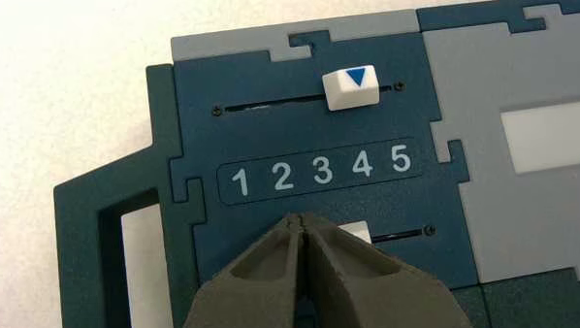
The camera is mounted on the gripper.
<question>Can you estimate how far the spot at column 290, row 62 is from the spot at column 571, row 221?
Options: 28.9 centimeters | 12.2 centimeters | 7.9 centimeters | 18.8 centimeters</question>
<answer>12.2 centimeters</answer>
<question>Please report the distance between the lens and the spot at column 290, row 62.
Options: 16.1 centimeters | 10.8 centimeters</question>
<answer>16.1 centimeters</answer>
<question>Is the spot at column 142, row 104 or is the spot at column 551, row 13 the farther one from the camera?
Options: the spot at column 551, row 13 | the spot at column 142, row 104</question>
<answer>the spot at column 142, row 104</answer>
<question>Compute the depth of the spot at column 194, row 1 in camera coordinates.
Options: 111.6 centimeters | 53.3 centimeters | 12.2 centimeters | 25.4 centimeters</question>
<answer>25.4 centimeters</answer>
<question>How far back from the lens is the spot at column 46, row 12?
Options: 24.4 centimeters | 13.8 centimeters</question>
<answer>24.4 centimeters</answer>
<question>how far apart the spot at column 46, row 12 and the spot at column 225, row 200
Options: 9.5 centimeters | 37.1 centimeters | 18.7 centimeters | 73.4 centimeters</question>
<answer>18.7 centimeters</answer>
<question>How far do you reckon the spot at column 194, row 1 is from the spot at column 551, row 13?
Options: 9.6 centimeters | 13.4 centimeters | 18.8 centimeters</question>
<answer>18.8 centimeters</answer>
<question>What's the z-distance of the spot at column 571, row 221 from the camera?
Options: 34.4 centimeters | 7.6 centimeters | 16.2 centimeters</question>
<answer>16.2 centimeters</answer>
